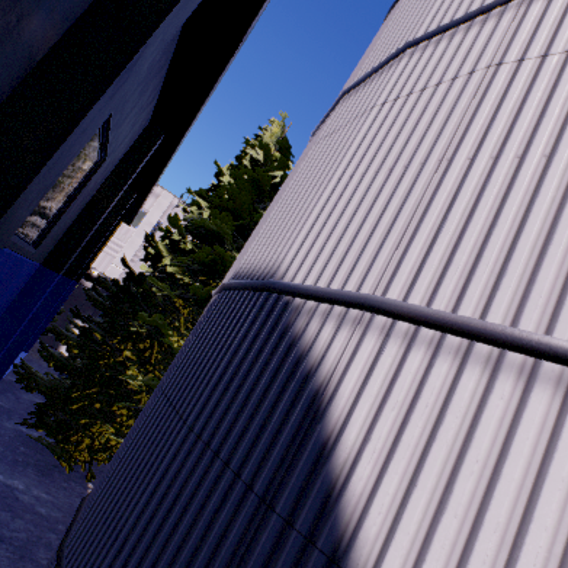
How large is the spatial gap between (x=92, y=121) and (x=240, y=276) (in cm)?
210

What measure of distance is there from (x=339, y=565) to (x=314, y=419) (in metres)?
0.80

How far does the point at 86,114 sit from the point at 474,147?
11.0 feet

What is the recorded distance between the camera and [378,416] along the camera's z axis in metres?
2.58

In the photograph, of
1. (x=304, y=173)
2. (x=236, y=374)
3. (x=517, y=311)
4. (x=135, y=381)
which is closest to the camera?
(x=517, y=311)

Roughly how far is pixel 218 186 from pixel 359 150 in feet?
50.2

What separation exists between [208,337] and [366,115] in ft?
9.44

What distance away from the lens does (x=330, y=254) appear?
379 centimetres

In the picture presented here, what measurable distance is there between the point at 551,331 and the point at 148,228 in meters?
40.9

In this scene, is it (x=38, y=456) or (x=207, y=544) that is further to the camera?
(x=38, y=456)

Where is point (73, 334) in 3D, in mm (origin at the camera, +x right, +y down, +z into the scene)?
(-7018, 1709, 17351)

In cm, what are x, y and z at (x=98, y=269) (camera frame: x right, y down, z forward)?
(-1435, -123, 3979)

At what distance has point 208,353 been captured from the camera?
4.74 meters

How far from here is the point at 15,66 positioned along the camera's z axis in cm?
391

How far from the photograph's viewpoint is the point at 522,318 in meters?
2.27

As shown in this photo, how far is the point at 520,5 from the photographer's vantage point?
11.9ft

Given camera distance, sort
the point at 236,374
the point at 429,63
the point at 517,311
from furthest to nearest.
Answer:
1. the point at 429,63
2. the point at 236,374
3. the point at 517,311

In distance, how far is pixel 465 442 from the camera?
217 cm

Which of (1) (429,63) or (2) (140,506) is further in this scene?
(1) (429,63)

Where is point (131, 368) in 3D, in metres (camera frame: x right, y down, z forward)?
(-4.79, 2.72, 16.21)

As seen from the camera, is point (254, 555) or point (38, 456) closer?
point (254, 555)

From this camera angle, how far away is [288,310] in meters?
3.83

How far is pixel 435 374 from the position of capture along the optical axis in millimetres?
2461
